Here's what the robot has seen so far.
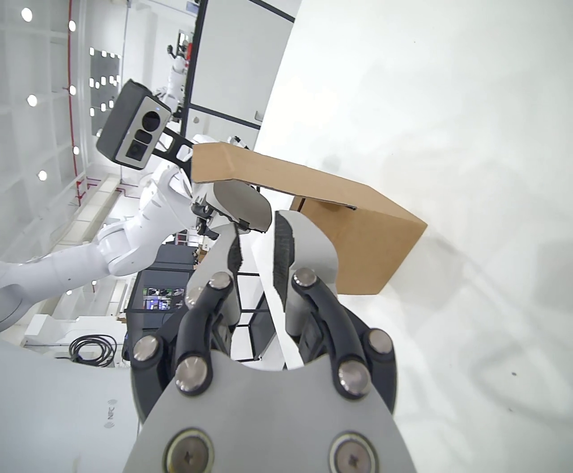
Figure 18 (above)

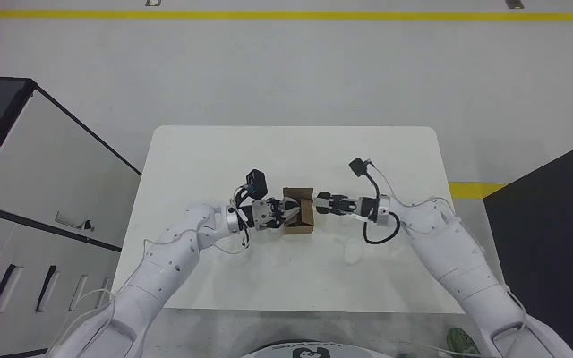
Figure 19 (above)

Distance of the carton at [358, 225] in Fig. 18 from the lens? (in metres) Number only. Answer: 0.137
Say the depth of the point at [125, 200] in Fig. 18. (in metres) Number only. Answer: 5.441
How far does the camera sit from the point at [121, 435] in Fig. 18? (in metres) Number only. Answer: 0.271
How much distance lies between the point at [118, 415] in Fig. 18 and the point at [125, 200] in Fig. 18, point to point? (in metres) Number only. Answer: 6.396
